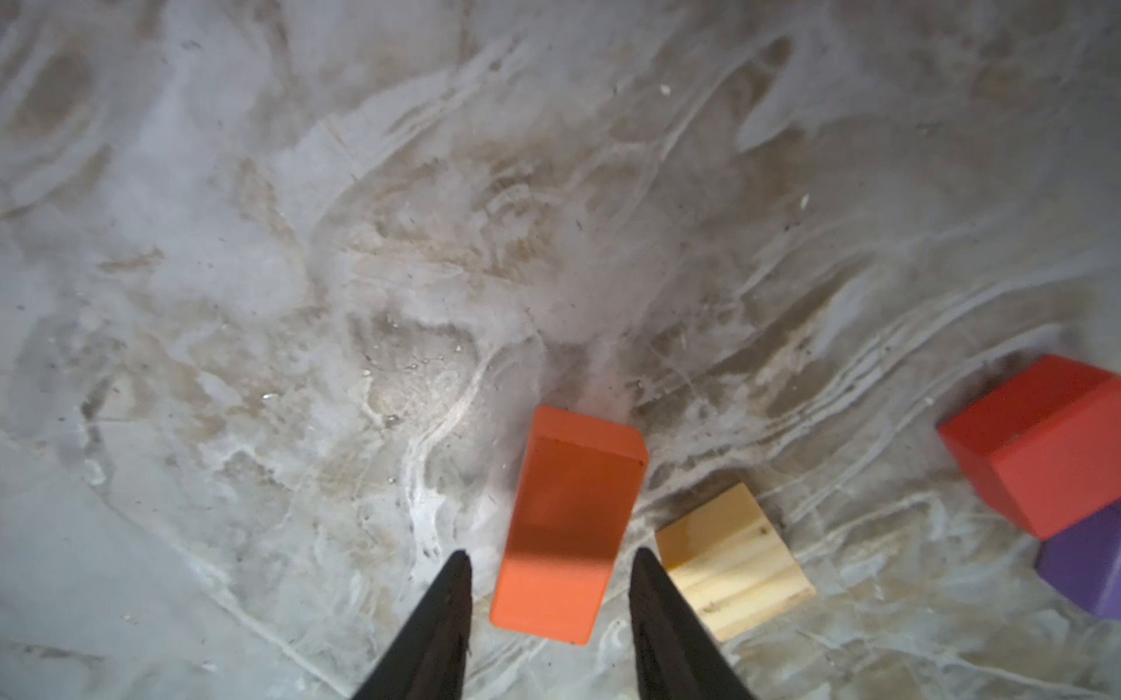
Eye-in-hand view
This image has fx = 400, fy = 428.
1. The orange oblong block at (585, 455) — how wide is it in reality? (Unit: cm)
approx. 2.8 centimetres
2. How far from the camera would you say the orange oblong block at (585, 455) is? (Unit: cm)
approx. 9.5 centimetres
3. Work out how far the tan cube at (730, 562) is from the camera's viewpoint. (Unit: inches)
approx. 4.1 inches
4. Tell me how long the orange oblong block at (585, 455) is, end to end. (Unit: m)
approx. 0.061 metres
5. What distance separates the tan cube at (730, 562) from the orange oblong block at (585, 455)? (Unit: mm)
approx. 49 millimetres
